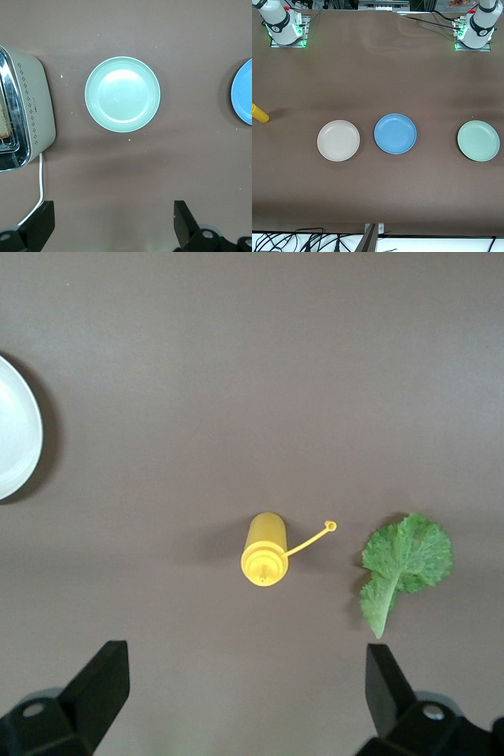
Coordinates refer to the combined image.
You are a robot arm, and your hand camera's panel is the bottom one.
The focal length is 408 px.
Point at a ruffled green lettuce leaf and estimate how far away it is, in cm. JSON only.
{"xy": [407, 559], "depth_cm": 53.7}
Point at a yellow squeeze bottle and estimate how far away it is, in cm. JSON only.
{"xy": [264, 550], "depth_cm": 40.1}
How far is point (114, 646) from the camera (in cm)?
14.3
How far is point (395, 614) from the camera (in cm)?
57.6
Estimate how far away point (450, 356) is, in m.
0.500
